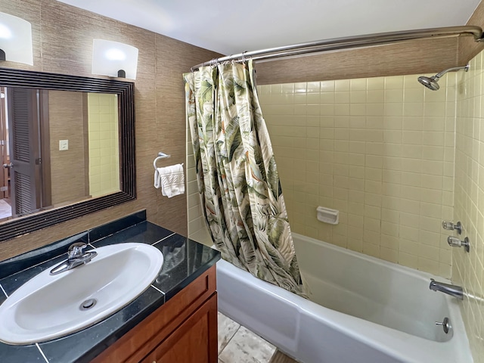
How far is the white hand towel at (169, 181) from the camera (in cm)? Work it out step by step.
Endpoints: (169, 165), (169, 198)
True size ≈ 21.9 cm
Size in the image = 198 - 165 = 33 px
Focal length ≈ 270 px
Depth = focal length · true size / size in the image = 270 · 21.9 / 33 = 179.2 cm
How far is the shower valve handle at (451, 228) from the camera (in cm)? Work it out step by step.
Endpoints: (442, 227), (461, 227)
True size ≈ 11.6 cm
Size in the image = 461 - 442 = 19 px
Depth = focal length · true size / size in the image = 270 · 11.6 / 19 = 164.8 cm
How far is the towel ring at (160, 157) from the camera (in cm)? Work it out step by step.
Endpoints: (154, 168), (169, 154)
True size ≈ 14.0 cm
Size in the image = √((169 - 154)² + (168 - 154)²) = 21 px
Depth = focal length · true size / size in the image = 270 · 14.0 / 21 = 180.0 cm
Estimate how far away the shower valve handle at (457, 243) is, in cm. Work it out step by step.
Endpoints: (447, 241), (469, 243)
True size ≈ 12.5 cm
Size in the image = √((469 - 447)² + (243 - 241)²) = 22 px
Depth = focal length · true size / size in the image = 270 · 12.5 / 22 = 153.4 cm
